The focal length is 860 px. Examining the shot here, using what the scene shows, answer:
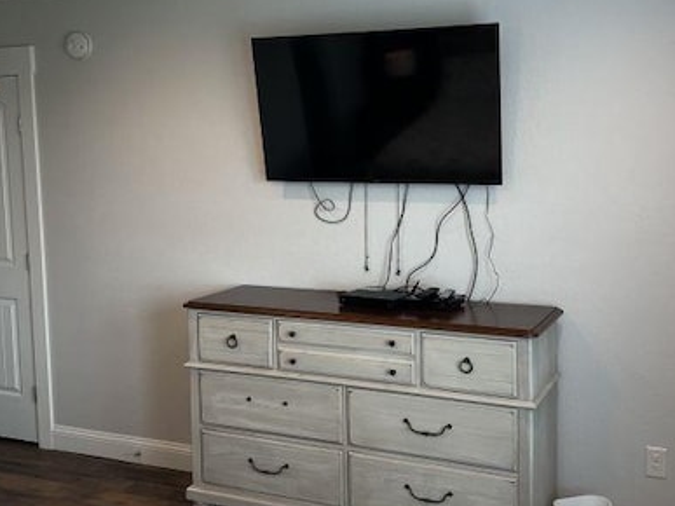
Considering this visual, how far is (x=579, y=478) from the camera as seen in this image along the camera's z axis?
138 inches

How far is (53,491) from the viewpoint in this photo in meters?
4.14

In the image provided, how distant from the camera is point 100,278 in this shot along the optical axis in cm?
442

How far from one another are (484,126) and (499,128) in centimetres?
6

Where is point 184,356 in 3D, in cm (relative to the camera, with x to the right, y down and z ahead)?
(-76, 51, 427)

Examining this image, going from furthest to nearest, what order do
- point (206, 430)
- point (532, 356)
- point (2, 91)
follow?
point (2, 91), point (206, 430), point (532, 356)

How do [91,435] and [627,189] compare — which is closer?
[627,189]

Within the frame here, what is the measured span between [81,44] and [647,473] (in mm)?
3243

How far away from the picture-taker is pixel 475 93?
3334 mm

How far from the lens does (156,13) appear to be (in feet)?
13.3

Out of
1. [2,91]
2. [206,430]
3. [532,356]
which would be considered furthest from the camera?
[2,91]

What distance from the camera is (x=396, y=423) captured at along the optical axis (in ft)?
10.9

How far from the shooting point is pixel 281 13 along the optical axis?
3809 millimetres

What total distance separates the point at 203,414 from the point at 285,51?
1595 millimetres

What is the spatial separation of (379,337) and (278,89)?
1.19 m

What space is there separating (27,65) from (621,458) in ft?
11.1

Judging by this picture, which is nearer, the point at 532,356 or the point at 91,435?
the point at 532,356

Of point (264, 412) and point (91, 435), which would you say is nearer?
point (264, 412)

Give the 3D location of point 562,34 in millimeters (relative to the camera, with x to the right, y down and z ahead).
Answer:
(876, -852, 3301)

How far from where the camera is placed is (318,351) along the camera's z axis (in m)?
3.44

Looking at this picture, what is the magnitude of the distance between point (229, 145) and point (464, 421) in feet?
5.55

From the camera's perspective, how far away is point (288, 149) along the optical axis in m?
3.78

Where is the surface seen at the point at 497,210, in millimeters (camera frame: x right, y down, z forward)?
(656, -175, 3491)
